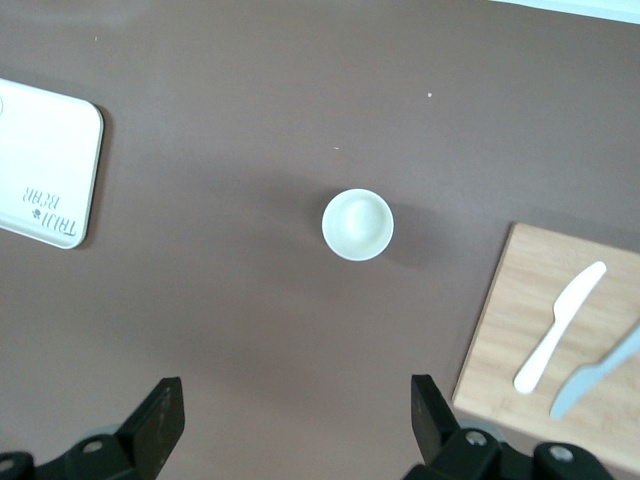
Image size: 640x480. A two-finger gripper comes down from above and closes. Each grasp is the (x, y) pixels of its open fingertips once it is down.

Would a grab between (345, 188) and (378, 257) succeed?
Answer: Yes

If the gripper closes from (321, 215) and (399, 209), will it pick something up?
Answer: Yes

